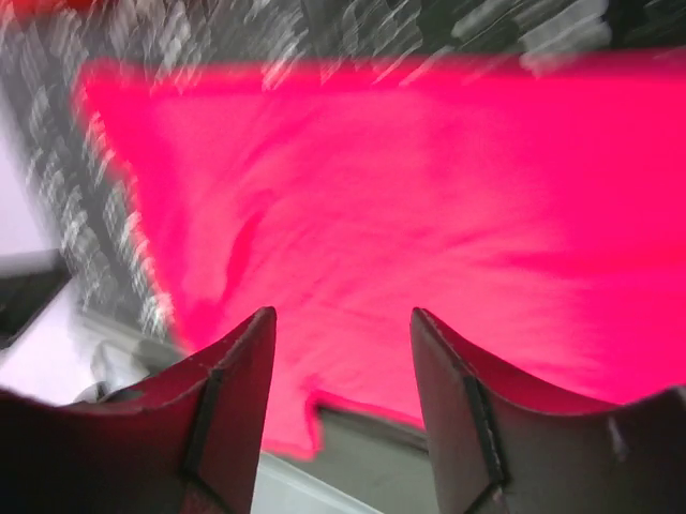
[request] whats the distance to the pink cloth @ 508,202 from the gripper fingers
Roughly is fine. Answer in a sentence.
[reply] From the fingertips, the distance to the pink cloth @ 508,202 comes to 6in.
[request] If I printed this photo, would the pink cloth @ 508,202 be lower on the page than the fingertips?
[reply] No.
